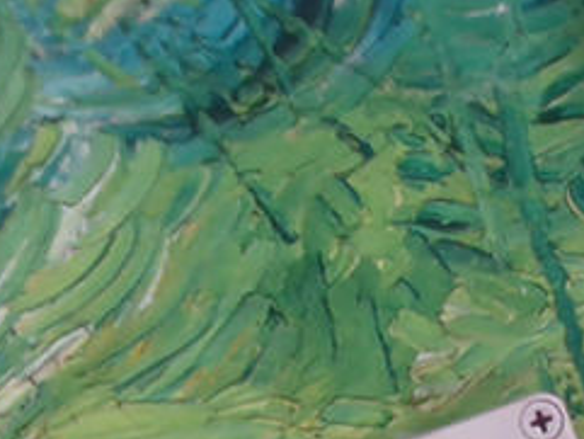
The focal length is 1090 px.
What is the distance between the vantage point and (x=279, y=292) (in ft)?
1.247

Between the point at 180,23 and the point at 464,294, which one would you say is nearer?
the point at 464,294

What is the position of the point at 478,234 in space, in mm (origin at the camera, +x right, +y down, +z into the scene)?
(63, 5, 371)

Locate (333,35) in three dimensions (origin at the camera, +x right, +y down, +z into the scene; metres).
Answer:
(0.015, -0.065, 0.391)

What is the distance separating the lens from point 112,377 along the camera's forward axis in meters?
0.386

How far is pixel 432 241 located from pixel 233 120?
0.267 feet

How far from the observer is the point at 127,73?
0.402 m

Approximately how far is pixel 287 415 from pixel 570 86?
5.88 inches

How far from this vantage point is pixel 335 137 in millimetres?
385

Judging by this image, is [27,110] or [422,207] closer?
[422,207]

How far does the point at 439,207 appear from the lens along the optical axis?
1.229 ft

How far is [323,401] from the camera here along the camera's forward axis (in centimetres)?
37.2

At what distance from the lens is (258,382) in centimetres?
37.7

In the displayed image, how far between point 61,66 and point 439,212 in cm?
14.2

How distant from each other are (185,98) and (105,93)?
0.092 feet

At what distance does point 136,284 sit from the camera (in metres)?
0.389

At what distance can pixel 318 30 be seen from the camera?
15.43 inches

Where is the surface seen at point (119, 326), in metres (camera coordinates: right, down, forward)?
(-0.058, 0.037, 0.388)

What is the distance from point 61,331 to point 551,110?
18.4 centimetres

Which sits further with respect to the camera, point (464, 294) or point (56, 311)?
point (56, 311)
